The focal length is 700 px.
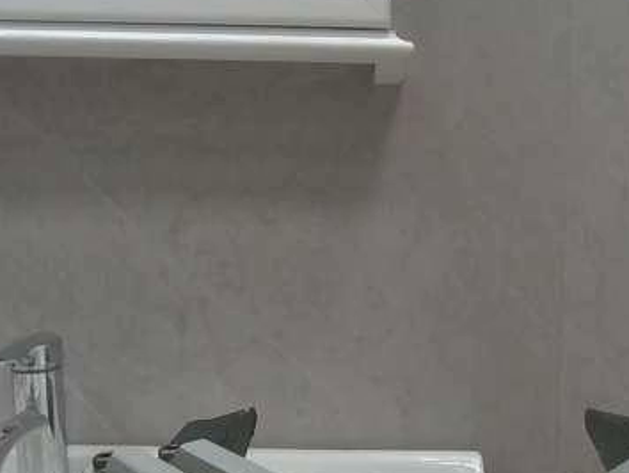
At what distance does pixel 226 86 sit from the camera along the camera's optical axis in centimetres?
68.5

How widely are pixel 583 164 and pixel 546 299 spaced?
0.14 m

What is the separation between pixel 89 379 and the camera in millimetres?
705

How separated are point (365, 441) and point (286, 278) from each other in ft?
0.60

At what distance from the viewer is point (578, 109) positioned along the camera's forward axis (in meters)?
0.66

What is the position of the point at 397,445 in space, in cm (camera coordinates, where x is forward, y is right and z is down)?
(68.7, 8.3, 21.1)

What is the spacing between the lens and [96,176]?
0.70 m

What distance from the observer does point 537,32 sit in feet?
2.18

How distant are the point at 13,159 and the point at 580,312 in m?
0.57

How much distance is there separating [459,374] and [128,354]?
1.076 feet

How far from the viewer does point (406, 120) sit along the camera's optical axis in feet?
2.21

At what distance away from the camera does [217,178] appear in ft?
2.26

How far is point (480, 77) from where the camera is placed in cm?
66.9

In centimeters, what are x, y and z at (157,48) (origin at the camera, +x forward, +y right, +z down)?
(58.3, -12.6, -15.2)

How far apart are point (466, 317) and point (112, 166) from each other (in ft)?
1.23

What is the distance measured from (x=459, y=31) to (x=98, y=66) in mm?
349

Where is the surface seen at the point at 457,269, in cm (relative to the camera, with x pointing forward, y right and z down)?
(67.7, 14.2, 3.3)

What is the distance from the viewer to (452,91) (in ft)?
2.20
